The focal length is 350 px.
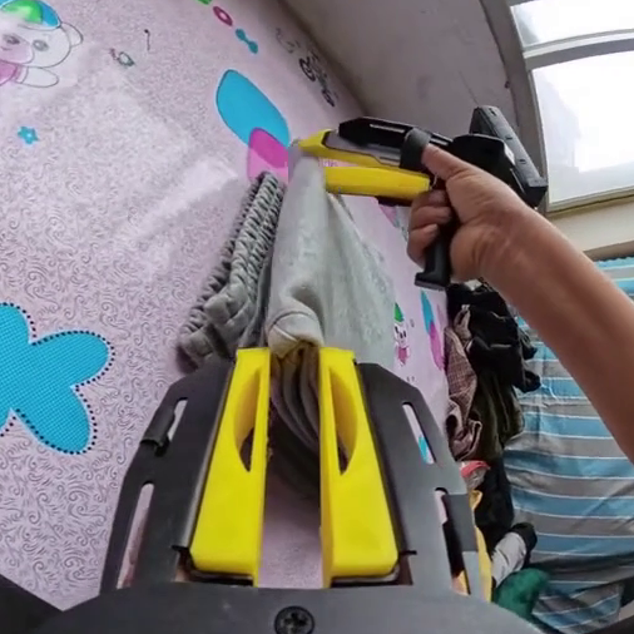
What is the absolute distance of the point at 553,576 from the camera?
43.97 inches

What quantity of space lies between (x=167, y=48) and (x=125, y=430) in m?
0.441

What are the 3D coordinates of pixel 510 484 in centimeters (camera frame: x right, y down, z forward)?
(87.1, 70.3, 131.6)

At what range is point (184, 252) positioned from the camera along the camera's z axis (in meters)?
0.314

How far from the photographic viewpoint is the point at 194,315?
11.67 inches

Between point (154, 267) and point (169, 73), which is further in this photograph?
point (169, 73)

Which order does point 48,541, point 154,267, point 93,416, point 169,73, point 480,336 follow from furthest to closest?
point 480,336
point 169,73
point 154,267
point 93,416
point 48,541

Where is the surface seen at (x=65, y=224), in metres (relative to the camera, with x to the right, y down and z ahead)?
(-0.182, -0.073, 0.216)

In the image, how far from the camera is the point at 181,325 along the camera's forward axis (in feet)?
0.959

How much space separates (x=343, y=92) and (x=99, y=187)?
3.028 ft

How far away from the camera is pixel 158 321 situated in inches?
10.75

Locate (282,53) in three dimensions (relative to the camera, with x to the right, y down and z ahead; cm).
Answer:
(-5.9, -56.5, 63.9)

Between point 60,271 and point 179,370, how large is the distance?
12.5 centimetres

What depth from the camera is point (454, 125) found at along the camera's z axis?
1096 millimetres

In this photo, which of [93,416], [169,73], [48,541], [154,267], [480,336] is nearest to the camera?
[48,541]

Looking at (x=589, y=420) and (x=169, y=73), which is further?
(x=589, y=420)

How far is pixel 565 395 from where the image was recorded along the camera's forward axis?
4.387 ft

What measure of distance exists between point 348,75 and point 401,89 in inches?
6.75

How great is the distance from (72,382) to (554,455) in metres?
1.686

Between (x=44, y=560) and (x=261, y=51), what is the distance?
775 mm

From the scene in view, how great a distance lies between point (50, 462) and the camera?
170 millimetres

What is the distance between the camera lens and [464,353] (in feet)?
3.851

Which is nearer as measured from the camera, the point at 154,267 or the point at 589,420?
the point at 154,267
